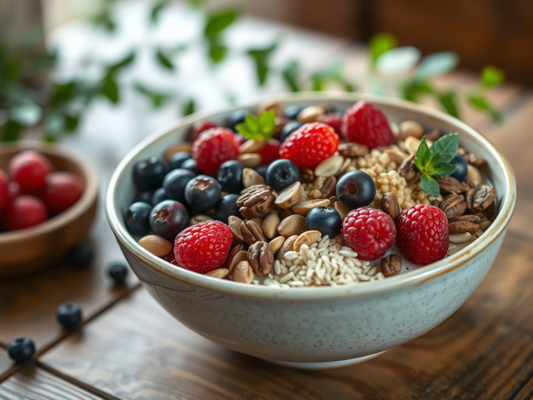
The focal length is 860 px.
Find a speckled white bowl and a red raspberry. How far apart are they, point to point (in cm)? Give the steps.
Speckled white bowl: pixel (316, 308), depth ≈ 30.7 cm
Red raspberry: pixel (422, 234), depth ≈ 33.1 cm
Offset across the image ≈ 4.9 cm
Depth offset = 33.1 - 30.7 = 2.4 cm
Total distance = √(offset across the image² + depth offset²) = √(4.9² + 2.4²) = 5.5 cm
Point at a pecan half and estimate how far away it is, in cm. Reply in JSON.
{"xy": [256, 201], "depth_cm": 35.6}
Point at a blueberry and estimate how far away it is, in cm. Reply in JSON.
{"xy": [355, 189], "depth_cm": 34.8}
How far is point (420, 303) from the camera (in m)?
0.32
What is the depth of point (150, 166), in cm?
38.7
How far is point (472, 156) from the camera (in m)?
0.38
